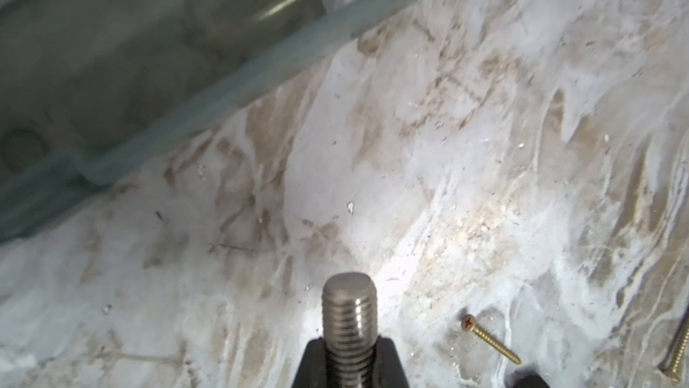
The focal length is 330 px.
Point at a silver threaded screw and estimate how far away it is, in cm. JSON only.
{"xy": [349, 294], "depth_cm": 8.7}
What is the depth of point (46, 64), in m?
0.112
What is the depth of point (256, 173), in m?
0.128
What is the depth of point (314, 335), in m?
0.143
